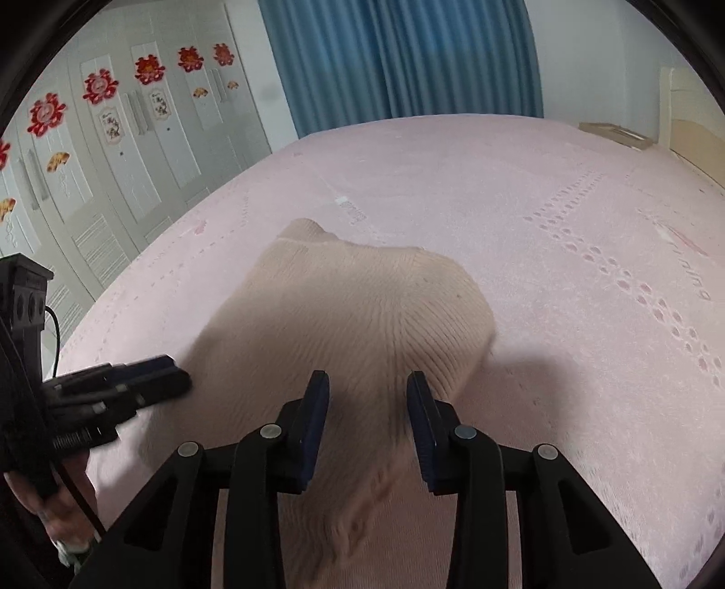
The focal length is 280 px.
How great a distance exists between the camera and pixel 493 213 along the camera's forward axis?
13.18 inches

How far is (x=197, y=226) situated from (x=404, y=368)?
0.676 metres

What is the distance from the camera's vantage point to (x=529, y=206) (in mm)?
337

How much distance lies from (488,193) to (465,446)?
1.339ft

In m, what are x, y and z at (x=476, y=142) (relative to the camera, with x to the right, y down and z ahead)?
(0.291, -0.445, 0.623)

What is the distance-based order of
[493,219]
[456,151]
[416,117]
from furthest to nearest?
[416,117], [456,151], [493,219]

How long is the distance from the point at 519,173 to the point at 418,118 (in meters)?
0.916

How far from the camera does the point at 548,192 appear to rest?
362 millimetres

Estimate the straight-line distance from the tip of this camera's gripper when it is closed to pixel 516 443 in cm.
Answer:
10.2

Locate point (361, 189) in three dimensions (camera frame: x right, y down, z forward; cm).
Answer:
(-1.2, -21.1, 47.3)

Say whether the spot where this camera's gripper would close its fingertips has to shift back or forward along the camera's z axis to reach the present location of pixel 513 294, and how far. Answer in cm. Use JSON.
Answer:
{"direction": "forward", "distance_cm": 9.9}

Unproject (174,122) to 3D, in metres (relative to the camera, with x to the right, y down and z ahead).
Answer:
(-1.326, -1.268, 1.258)

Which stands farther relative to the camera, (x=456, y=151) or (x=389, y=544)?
(x=456, y=151)

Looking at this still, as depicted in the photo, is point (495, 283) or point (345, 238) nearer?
point (495, 283)

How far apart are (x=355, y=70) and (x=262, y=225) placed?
5.055 feet

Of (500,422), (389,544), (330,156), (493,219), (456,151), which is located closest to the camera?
(389,544)

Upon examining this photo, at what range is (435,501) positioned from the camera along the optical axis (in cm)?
12.9

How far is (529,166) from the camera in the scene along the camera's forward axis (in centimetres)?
45.7

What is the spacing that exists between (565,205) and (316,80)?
5.666 ft

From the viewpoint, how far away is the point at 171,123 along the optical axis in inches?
48.69

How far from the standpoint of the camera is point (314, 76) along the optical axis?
1294 millimetres

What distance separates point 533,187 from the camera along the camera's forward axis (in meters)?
0.379

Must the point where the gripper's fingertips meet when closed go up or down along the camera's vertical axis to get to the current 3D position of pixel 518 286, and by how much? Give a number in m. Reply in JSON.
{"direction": "up", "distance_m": 0.057}

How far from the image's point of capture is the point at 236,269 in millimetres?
358

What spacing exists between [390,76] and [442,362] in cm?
183.4

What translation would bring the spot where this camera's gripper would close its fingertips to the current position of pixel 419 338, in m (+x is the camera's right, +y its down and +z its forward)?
(0.027, -0.019, 0.023)
